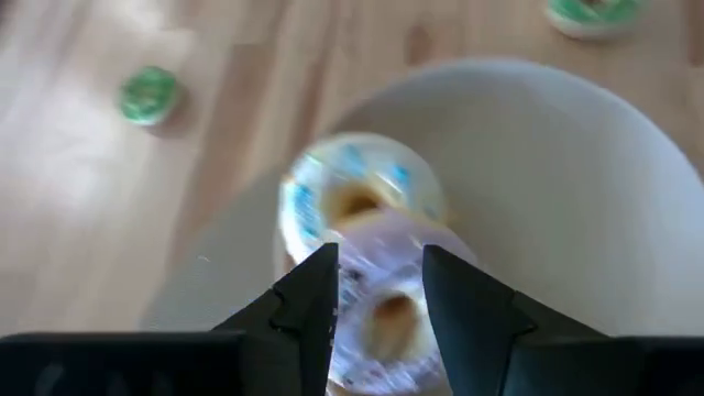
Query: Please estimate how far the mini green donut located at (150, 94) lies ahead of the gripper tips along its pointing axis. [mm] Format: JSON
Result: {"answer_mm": 183}
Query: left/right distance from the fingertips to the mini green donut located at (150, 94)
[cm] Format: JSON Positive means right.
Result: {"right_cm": -16.6}
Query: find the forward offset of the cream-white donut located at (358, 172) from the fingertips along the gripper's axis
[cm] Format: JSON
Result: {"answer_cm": 7.4}
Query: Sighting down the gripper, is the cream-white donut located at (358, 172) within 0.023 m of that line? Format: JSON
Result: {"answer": true}
